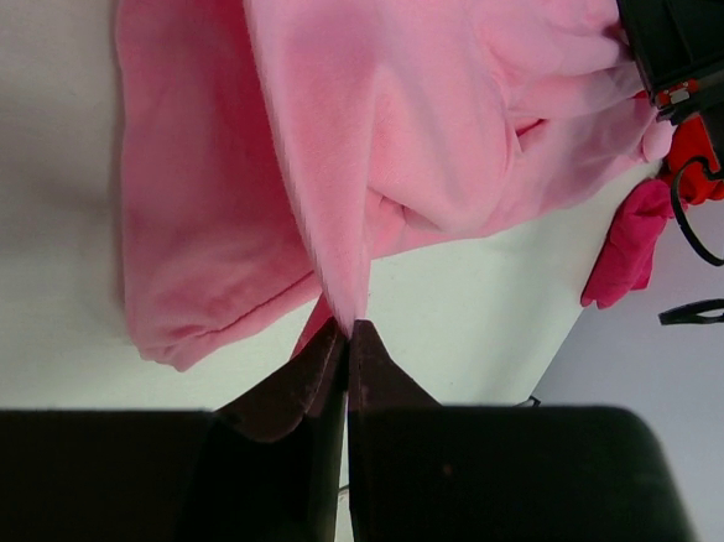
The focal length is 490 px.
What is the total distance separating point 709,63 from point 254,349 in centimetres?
28.8

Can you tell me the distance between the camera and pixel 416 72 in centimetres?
18.6

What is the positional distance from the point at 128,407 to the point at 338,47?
16.5 centimetres

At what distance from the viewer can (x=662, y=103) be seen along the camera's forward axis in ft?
0.91

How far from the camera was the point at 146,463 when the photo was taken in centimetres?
3.2

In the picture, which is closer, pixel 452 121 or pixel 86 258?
pixel 86 258

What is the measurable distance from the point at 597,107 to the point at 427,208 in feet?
0.59

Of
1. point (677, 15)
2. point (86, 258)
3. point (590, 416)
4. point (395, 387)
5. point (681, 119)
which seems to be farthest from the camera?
point (681, 119)

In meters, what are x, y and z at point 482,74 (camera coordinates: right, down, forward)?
(0.053, -0.087, 0.214)

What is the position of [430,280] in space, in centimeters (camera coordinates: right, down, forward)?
(4.7, 0.6, 33.7)

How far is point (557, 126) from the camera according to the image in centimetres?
31.6

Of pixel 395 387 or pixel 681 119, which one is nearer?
pixel 395 387

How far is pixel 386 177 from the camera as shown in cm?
19.4

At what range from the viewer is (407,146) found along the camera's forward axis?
0.628ft

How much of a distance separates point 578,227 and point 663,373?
388 millimetres

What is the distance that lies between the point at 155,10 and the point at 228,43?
0.91 inches

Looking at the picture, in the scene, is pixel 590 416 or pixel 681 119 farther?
pixel 681 119

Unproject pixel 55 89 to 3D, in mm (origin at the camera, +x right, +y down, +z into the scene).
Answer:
(-82, -49, 130)

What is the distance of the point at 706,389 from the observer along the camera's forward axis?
0.71m

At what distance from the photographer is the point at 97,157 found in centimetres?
14.6

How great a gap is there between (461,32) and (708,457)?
790 millimetres

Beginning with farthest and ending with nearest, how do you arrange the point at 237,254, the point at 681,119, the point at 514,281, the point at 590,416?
1. the point at 514,281
2. the point at 681,119
3. the point at 237,254
4. the point at 590,416

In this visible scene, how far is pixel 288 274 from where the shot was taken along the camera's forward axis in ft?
0.64
